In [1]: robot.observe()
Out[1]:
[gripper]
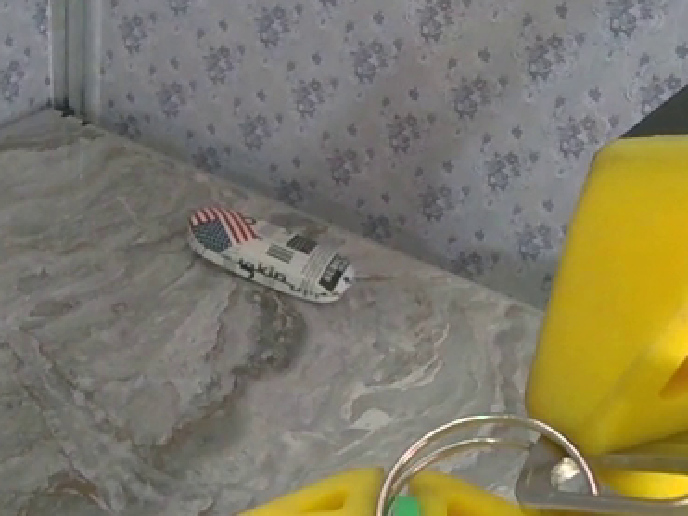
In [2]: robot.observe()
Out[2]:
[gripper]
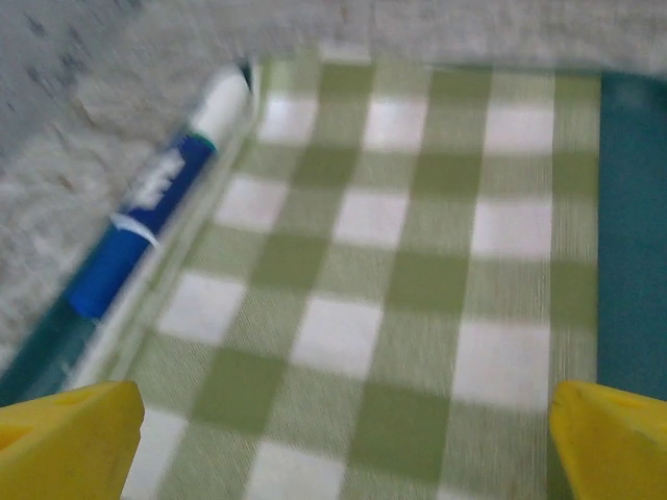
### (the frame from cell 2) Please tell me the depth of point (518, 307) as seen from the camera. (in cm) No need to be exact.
13

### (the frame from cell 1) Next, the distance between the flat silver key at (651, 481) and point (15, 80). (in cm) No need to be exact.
91

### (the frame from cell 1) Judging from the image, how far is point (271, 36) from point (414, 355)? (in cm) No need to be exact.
39

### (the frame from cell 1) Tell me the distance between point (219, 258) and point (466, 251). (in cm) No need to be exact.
30

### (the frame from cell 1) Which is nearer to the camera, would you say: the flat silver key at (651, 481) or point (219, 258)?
flat silver key at (651, 481)

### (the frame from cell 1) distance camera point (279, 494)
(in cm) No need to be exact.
51

